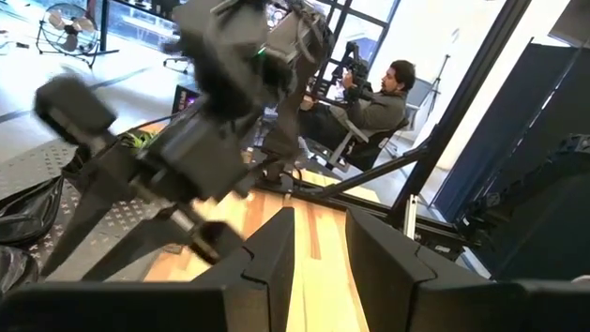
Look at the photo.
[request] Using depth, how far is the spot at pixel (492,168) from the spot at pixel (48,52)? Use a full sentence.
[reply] Between the spot at pixel (492,168) and the spot at pixel (48,52), the distance is 456.6 centimeters.
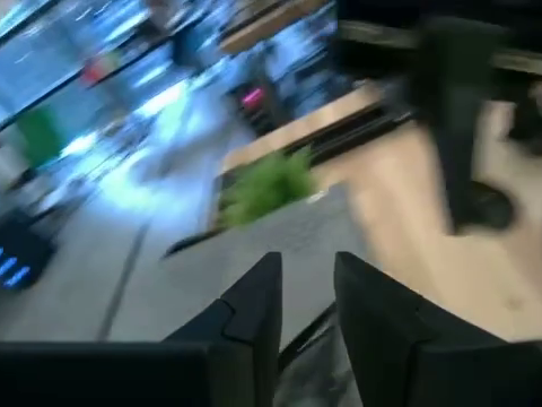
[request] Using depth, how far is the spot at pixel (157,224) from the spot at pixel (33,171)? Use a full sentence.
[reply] Between the spot at pixel (157,224) and the spot at pixel (33,171), the distance is 213.7 centimeters.
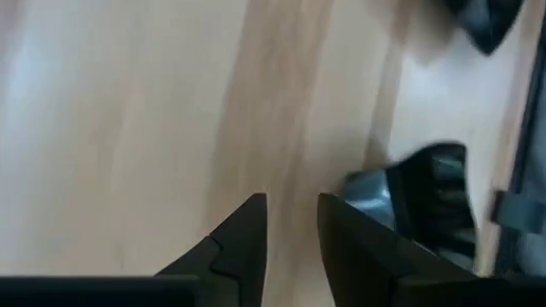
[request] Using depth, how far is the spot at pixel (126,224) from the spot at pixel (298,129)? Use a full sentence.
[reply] Between the spot at pixel (126,224) and the spot at pixel (298,129), the distance is 9.4 centimeters.
